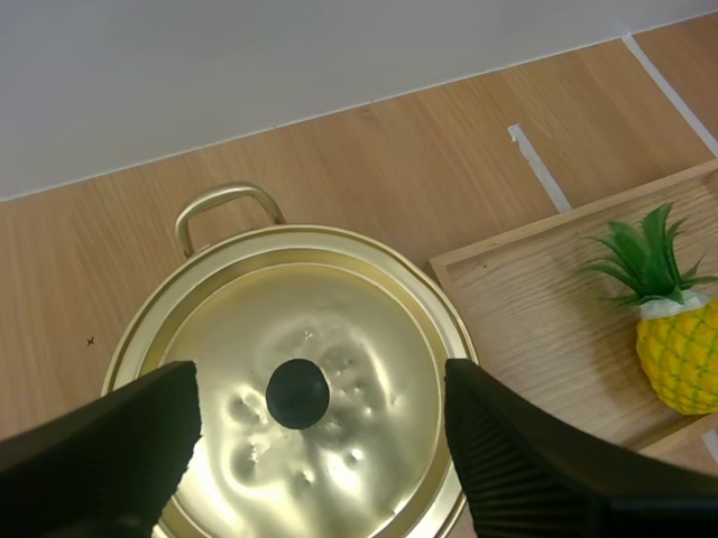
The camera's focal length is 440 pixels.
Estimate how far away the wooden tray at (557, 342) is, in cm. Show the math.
Real size ~ 15.6 cm
Opposite edges: (573, 210), (653, 441)
Apparent size = sqrt((653 - 573)**2 + (441 - 210)**2) = 244 px
Depth = focal length * real size / apparent size = 440 * 15.6 / 244 = 28.1 cm
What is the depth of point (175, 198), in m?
0.305
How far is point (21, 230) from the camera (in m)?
0.285
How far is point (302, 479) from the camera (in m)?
0.182
